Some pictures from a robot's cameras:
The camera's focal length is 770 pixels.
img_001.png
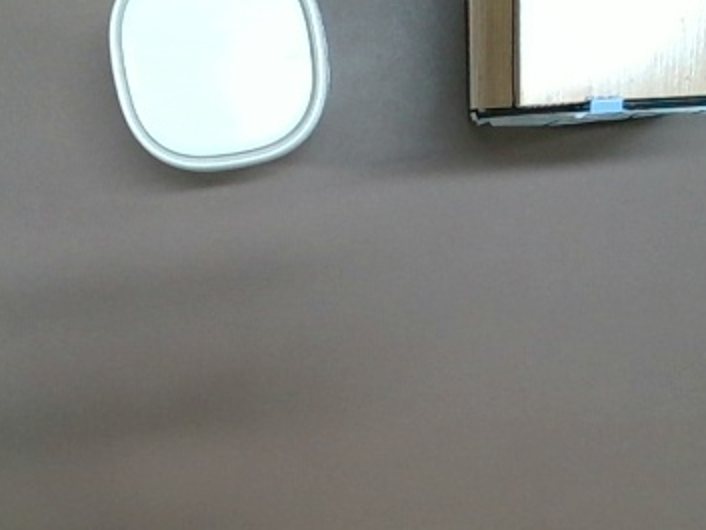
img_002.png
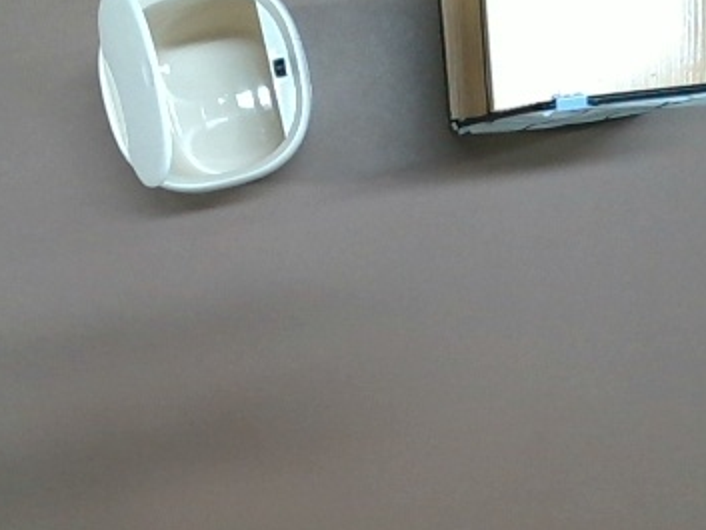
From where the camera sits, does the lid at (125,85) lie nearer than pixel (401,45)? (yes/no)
yes
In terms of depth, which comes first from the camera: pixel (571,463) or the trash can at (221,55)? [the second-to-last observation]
The trash can at (221,55).
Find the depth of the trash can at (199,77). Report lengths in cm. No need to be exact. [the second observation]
63 centimetres from the camera.
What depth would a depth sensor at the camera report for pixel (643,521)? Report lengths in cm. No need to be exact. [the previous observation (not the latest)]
69 centimetres.
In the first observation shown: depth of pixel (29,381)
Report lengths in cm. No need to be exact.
Close to 65 centimetres.
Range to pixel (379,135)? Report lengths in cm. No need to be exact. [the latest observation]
Around 64 centimetres.
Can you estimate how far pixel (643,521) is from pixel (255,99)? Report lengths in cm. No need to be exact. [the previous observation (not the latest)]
The distance is about 51 centimetres.
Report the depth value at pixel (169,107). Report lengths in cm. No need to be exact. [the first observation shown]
Estimated at 48 centimetres.
